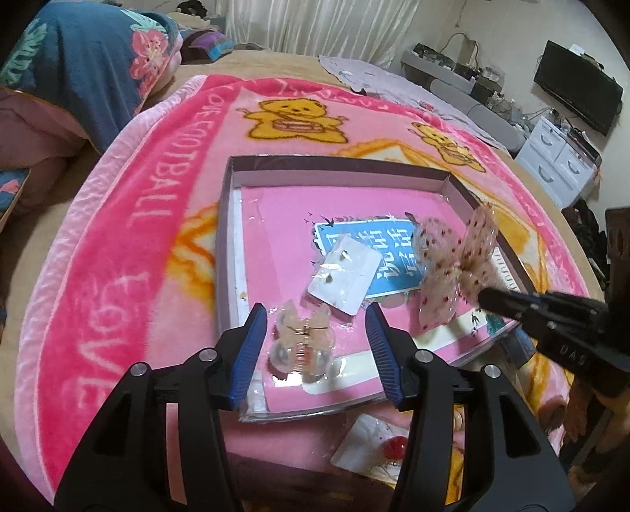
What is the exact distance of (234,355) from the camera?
78 millimetres

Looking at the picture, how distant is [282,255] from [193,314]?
0.284 ft

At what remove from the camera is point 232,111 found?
37.1 cm

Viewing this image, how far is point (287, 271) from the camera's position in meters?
0.193

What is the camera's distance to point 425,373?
0.217 feet

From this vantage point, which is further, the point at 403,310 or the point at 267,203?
the point at 267,203

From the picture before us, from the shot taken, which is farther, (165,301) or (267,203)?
(267,203)

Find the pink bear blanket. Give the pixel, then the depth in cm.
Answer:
(138,236), 18.4 cm

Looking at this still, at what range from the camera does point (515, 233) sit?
322 mm

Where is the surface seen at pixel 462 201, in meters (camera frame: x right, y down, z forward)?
(0.207, -0.069, 0.291)

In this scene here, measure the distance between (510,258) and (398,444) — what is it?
246 millimetres

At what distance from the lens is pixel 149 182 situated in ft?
0.747

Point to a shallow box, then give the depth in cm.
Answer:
(236, 162), 22.6 cm

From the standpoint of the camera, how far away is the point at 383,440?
10.7 centimetres

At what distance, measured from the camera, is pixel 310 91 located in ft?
1.615

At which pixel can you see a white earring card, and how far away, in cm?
(347,272), 18.6 cm

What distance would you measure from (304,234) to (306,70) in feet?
2.945

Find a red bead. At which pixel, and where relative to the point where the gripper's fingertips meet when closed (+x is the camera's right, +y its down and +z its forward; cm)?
(395, 448), offset (4.7, 7.9, -3.1)

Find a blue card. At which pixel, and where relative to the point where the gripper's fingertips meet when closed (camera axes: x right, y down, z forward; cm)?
(394,252), offset (7.6, -3.3, 9.2)

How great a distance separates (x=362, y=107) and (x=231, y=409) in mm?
616

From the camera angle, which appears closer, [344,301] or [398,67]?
[344,301]

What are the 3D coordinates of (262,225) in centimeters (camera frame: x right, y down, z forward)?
(-4.7, -2.3, 21.8)
